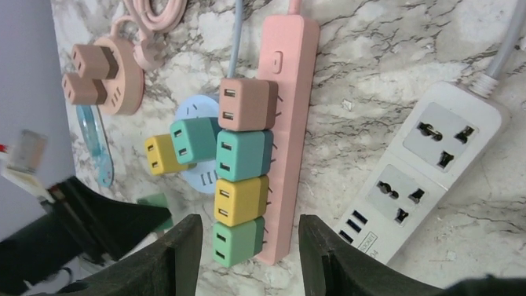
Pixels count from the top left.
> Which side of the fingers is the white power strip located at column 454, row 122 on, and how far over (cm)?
12.3cm right
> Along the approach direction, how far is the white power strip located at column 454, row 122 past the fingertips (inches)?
3.0in
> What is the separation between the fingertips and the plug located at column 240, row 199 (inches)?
5.7in
